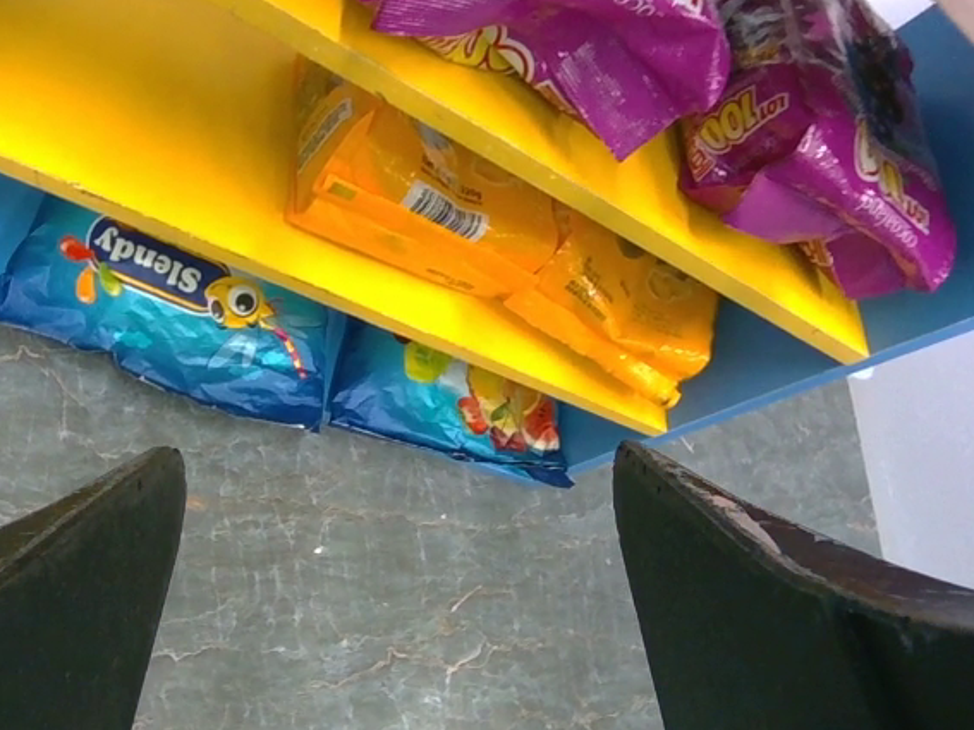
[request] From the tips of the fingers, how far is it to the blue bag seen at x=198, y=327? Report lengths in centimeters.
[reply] 31.8cm, roughly.
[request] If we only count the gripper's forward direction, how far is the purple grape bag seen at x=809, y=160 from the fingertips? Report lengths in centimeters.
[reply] 16.1cm.
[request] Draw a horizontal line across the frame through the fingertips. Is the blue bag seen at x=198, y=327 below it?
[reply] No.
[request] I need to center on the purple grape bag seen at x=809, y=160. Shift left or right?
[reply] My answer: right.
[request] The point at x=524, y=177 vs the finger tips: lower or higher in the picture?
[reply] The point at x=524, y=177 is higher in the picture.
